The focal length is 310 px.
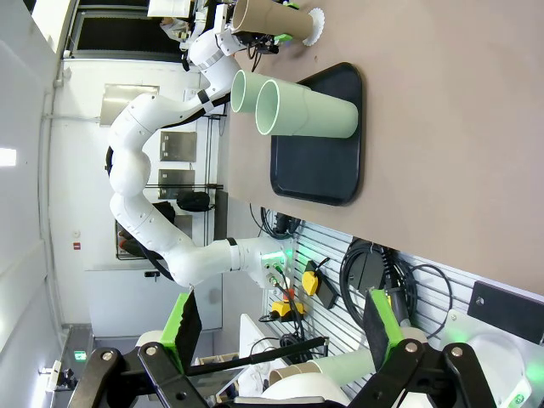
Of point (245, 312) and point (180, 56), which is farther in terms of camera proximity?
point (180, 56)

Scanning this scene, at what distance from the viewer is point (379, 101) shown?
1.469 ft

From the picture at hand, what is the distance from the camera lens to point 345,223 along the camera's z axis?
0.54 metres

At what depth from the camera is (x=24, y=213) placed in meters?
2.58

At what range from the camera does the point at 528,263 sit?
0.794 feet

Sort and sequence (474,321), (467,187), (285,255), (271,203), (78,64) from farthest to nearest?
(78,64), (285,255), (271,203), (474,321), (467,187)

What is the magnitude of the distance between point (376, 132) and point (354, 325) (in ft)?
1.62

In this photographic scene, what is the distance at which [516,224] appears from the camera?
258 millimetres

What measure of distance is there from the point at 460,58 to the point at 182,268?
2.838 feet

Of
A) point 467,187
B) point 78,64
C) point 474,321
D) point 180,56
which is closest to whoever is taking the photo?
point 467,187

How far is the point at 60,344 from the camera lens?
342.0 cm

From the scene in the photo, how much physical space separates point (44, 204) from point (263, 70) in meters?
3.67

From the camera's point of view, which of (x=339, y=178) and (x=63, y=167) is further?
(x=63, y=167)

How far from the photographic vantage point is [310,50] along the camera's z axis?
617 millimetres

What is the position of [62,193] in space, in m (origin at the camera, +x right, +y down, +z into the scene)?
(-2.805, -0.240, 3.401)

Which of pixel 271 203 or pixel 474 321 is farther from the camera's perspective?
pixel 271 203

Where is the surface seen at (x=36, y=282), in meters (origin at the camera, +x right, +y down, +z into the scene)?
(-2.818, 0.851, 2.809)

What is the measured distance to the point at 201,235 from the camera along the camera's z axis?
4380 mm

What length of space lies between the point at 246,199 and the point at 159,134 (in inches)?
135.30

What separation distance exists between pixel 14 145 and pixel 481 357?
11.698 ft

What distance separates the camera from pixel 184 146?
4.10m

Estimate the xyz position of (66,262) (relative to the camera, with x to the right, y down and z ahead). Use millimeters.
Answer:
(-2868, 707, 3542)

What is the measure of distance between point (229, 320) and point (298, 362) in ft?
11.59
